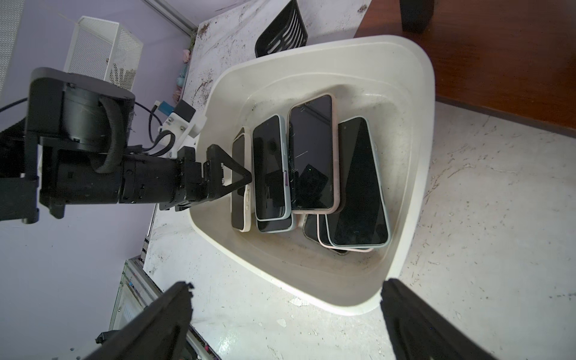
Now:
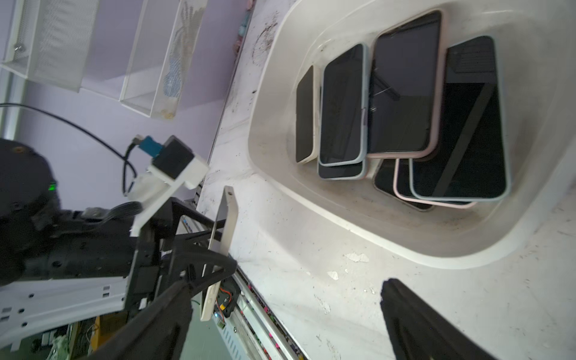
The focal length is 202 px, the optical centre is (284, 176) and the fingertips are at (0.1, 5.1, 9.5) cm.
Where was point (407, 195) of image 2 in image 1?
[328, 244]
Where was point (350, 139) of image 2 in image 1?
[278, 194]
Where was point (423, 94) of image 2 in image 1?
[325, 161]
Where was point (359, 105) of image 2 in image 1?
[281, 168]
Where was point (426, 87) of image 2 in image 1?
[327, 156]
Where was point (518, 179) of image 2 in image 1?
[395, 230]
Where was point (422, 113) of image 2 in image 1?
[327, 178]
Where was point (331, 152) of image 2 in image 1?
[265, 209]
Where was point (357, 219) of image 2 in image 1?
[289, 273]
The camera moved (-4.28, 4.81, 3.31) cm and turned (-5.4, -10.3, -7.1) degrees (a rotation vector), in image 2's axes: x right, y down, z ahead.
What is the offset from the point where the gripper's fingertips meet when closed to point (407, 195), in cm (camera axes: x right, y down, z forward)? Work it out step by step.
Match in image 1: (328, 244)
Lens distortion: small
Corrected for the turn = (328, 244) rotated by (5.4, 10.3, 7.1) degrees = (358, 234)
Shift in x = 358 − 407 = -49 px
Pixels from centre = 358 − 284 = 74 px
Depth = (focal length × move right − pixels from centre × move ahead) ÷ shift = (202 × (-4.28) − 74 × 3.31) ÷ (-49) = (-864.56 − 244.94) ÷ (-49) = -1109.5 ÷ (-49) = 22.6 cm
Right of the camera = (x − centre x) × depth ÷ focal length = (407 − 284) × 22.6 ÷ 202 = 13.8 cm
Down from the camera = (y − centre y) × depth ÷ focal length = (195 − 176) × 22.6 ÷ 202 = 2.1 cm
Offset = (right, down, depth) − fingertips = (13.8, 2.1, 22.6) − (0.1, 5.1, 9.5) = (13.7, -3.0, 13.1) cm
If I closed now, would that point be between the fingertips? no
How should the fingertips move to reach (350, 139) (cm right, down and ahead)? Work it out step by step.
Match in image 1: (278, 194)
Lens distortion: small, but non-square pixels can throw off triangulation
Depth ≈ 25.7 cm
Right of the camera ≈ 8.4 cm
Down from the camera ≈ -4.3 cm
Offset = (right, down, depth) − fingertips = (8.4, -4.3, 25.7) − (0.1, 5.1, 9.5) = (8.3, -9.4, 16.2) cm
If I closed now, would that point be between the fingertips? no
